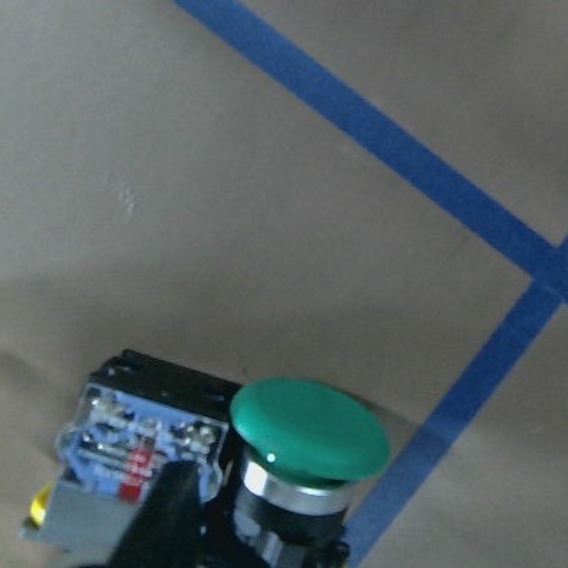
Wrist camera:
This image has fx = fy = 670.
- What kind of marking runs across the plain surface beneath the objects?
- Straight blue strips that meet
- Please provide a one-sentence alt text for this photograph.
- A green mushroom-shaped push button with an attached electrical block rests on a surface marked with blue tape.
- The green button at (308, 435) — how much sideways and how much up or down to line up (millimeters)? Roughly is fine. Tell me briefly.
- 22 millimeters to the left and 15 millimeters up.
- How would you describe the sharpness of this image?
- Soft and somewhat blurry
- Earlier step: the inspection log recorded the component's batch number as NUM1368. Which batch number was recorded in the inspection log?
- NUM1368
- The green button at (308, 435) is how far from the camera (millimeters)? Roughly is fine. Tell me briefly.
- Approximately 143 millimeters.
